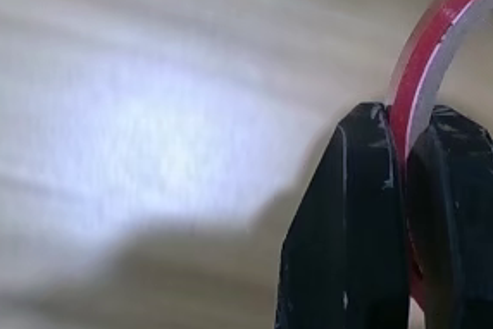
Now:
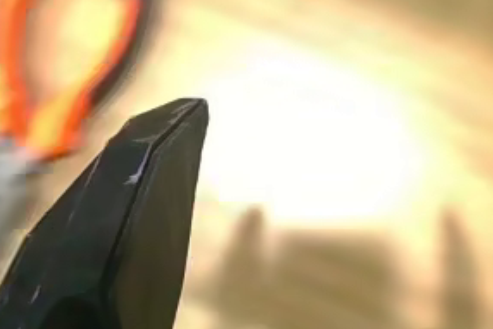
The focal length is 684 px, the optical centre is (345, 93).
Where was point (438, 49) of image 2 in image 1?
[349, 14]
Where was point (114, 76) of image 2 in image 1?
out of view
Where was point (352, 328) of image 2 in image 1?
out of view
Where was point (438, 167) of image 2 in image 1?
hidden
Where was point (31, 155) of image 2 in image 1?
out of view
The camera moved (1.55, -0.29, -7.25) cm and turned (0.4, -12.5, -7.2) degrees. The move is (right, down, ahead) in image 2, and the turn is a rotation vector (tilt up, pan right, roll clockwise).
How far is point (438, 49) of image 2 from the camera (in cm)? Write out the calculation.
Match in image 1: (349, 14)
Lens distortion: small
Without the rotation = (349, 14) rotated by (-0.4, 12.5, 7.2) degrees = (510, 27)
Disparity in x = 510 - 438 = 72 px
Pixels from centre = 510 - 345 = 165 px
Depth = (focal length · move right - pixels from centre · move ahead) / disparity = (684 · 1.55 - 165 · (-7.25)) / 72 = (1060.2 - (-1196.25)) / 72 = 2256.45 / 72 = 31.3 cm
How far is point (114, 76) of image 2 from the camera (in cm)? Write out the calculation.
Match in image 1: out of view, so can't triangulate
Estimated depth ≈ 29.7 cm
